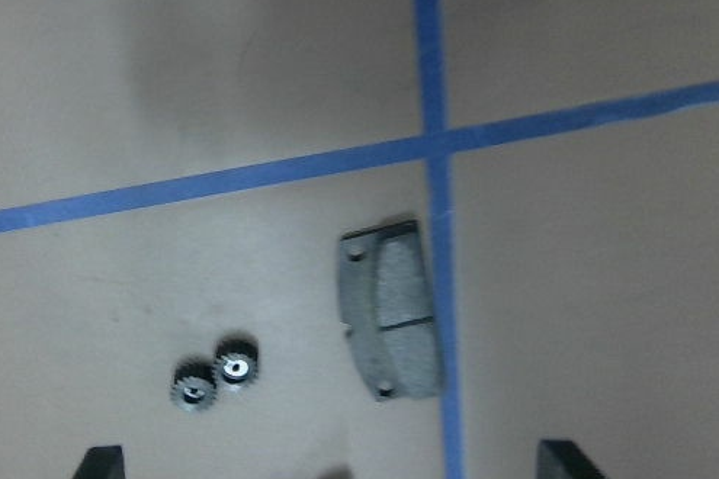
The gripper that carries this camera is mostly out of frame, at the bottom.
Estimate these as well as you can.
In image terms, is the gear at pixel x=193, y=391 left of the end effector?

yes

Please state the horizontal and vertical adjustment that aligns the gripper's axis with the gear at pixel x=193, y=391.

5.1 centimeters to the left, then 4.2 centimeters down

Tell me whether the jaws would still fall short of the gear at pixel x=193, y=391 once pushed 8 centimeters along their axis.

yes

